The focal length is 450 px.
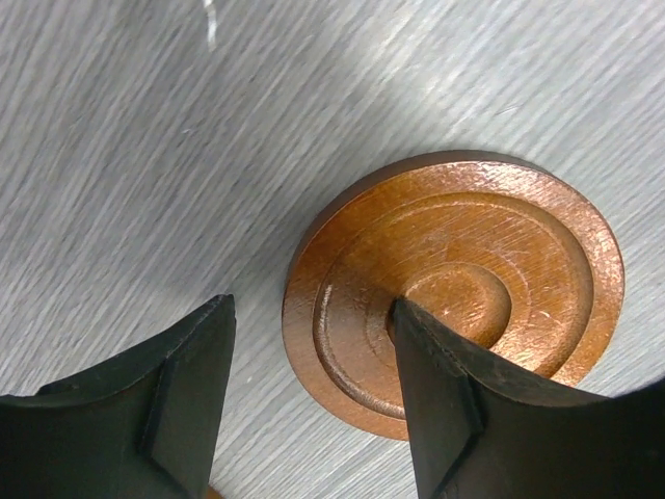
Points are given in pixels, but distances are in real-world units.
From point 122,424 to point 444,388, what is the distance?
0.057 meters

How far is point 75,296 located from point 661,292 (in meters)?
0.201

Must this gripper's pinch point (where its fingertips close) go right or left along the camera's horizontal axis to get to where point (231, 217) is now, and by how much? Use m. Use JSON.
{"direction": "left", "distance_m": 0.025}

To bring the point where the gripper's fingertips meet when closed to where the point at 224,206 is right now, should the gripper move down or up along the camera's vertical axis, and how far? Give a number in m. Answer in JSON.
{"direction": "up", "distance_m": 0.032}

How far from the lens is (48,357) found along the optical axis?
16.2cm

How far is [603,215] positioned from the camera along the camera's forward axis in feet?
0.439

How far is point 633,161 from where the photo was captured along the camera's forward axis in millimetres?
135

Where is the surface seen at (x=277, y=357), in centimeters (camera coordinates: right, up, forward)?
(-2.0, -4.0, 16.4)

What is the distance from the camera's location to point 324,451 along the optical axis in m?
0.188

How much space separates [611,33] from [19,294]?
19.7cm

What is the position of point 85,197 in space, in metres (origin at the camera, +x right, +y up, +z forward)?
(-0.075, 0.016, 0.134)

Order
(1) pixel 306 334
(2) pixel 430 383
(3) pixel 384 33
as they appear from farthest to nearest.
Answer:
(1) pixel 306 334 > (3) pixel 384 33 > (2) pixel 430 383

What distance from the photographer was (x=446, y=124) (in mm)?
128

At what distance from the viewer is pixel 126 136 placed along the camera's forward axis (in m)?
0.127

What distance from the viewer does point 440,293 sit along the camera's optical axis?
14.6 centimetres

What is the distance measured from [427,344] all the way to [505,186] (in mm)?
55

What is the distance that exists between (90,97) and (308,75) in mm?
60

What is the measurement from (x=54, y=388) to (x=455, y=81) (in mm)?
117

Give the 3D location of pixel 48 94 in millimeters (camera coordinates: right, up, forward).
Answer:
(-79, 43, 121)

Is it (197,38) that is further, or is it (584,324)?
(584,324)

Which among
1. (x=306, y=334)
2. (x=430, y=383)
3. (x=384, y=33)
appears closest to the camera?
(x=430, y=383)

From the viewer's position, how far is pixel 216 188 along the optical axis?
135 mm

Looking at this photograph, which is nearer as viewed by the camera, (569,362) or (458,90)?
(458,90)

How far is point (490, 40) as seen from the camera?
11.9cm

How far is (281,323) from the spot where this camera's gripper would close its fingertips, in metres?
0.016

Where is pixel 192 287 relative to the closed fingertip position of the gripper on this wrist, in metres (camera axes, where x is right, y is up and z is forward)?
(-0.040, 0.006, 0.001)
